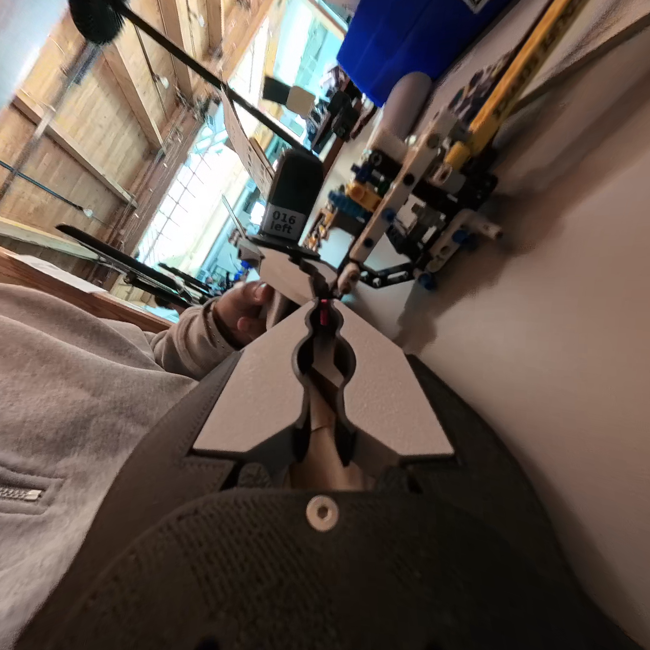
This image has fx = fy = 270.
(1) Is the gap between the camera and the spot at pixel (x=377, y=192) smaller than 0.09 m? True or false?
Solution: false
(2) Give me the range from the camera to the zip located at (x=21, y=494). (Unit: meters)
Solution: roughly 0.163 m
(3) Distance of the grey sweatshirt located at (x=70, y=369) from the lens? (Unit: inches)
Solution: roughly 9.1 in
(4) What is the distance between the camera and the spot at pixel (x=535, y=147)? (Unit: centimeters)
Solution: roughly 12.0 cm
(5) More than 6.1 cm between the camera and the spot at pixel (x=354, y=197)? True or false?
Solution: true
